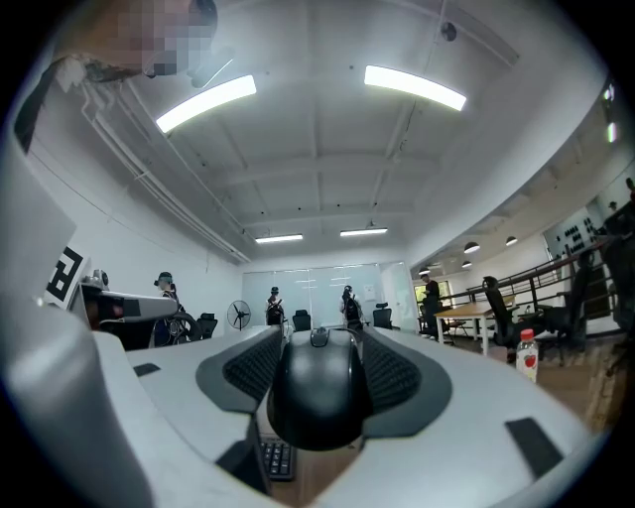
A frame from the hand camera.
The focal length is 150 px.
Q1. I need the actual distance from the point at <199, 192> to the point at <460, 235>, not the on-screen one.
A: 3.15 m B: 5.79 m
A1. B: 5.79 m

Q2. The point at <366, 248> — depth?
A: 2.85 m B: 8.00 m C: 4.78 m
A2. C: 4.78 m

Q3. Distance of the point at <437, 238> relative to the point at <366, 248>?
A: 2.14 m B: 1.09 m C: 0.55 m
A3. A: 2.14 m

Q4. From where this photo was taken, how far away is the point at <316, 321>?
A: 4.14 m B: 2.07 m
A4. A: 4.14 m

